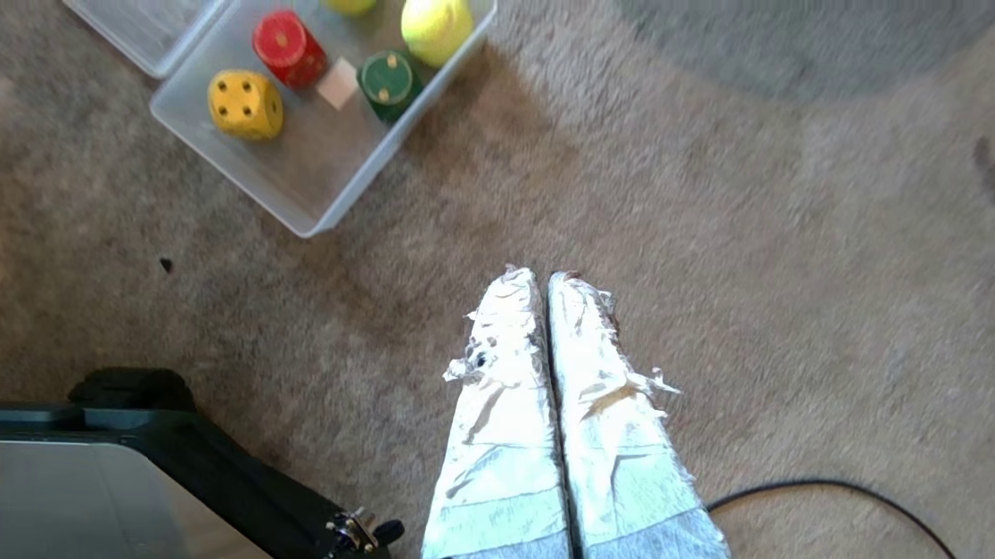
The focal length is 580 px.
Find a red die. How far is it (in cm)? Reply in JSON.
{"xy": [286, 47], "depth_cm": 51.6}
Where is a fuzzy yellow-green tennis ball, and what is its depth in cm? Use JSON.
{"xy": [440, 32], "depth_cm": 51.0}
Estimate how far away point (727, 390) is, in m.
0.594
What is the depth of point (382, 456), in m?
0.602
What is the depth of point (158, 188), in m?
0.578
